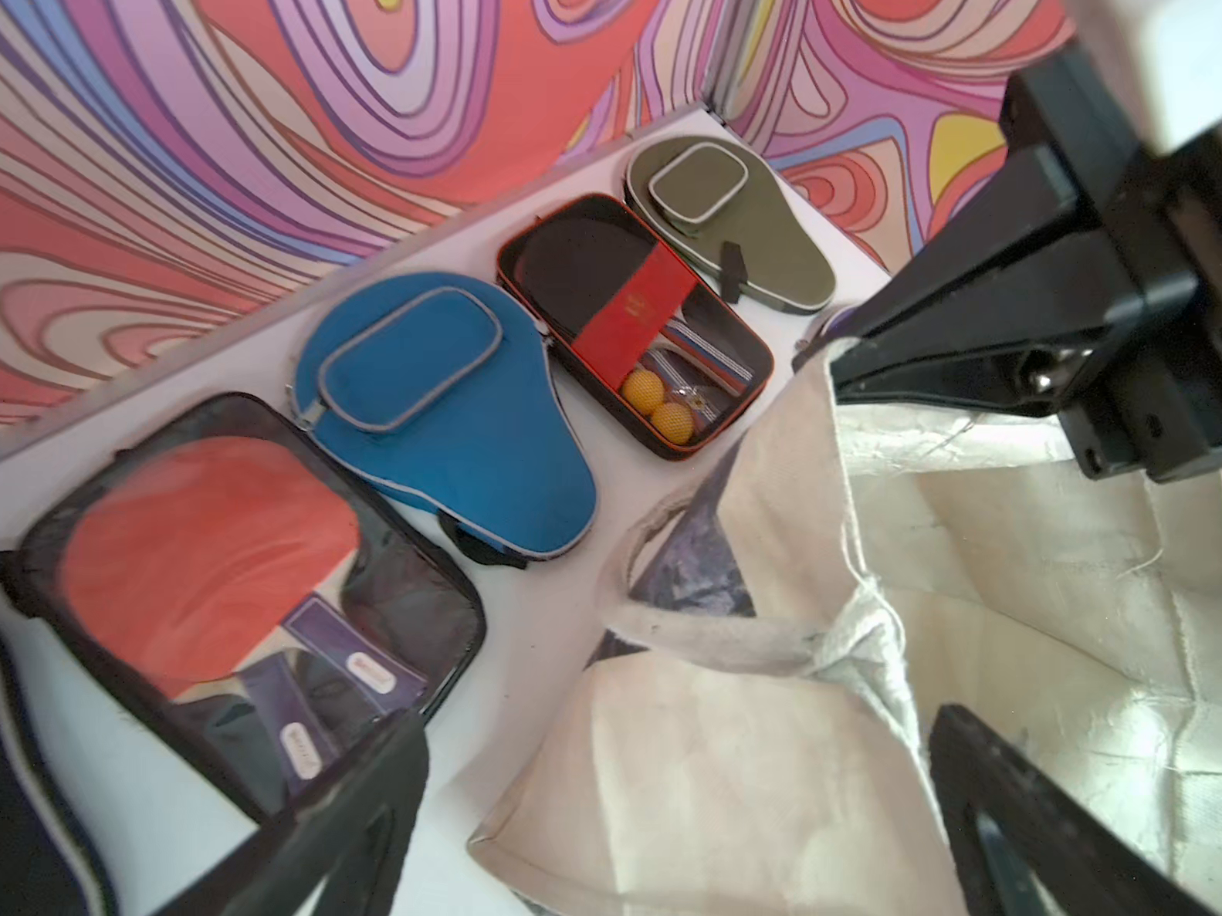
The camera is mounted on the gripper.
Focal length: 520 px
- Measured side to side, is the blue case seen at (425, 395) larger than 31 cm? True or false?
- False.
- I'd like the real length of the blue case seen at (425, 395), please. Round it.
- Approx. 28 cm.
- how far is it the black strap seen at (482, 553) to the blue case seen at (425, 395)
Round it.
- Approx. 13 cm.
